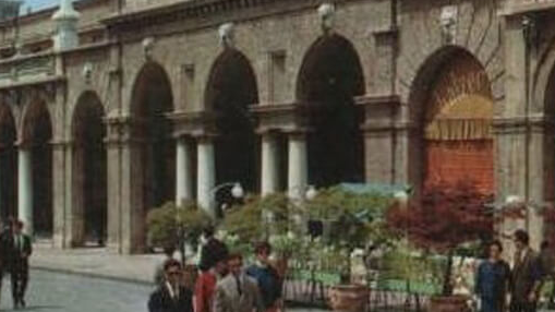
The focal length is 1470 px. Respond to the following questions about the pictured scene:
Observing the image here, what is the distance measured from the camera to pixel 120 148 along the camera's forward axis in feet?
144

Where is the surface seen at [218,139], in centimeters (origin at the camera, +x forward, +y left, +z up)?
(3977, 159, 46)

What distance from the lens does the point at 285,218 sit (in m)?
29.2

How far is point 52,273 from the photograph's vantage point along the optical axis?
38138 mm

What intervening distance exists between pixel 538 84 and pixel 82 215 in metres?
24.0

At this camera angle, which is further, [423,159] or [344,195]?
[423,159]

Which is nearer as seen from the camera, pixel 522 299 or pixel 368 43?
pixel 522 299

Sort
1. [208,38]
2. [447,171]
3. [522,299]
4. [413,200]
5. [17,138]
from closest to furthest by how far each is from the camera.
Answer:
[522,299]
[413,200]
[447,171]
[208,38]
[17,138]

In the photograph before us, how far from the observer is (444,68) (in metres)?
30.7

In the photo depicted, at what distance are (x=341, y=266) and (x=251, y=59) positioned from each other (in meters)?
11.8

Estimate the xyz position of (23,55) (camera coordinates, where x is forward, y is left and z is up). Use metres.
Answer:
(55.23, 9.56, 3.79)

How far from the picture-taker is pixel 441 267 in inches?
945

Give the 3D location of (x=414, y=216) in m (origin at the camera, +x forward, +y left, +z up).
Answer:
(22.94, -2.13, -0.94)

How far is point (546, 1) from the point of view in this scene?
26747 millimetres

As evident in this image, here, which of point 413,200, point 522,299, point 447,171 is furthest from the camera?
point 447,171

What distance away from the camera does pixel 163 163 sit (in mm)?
45580

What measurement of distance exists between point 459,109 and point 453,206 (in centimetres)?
767

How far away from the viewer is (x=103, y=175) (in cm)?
5040

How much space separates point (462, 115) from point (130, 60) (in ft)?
51.3

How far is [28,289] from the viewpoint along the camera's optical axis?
3203 cm

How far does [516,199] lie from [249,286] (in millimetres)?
12225

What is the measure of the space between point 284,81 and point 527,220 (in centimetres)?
966

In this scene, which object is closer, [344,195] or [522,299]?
[522,299]
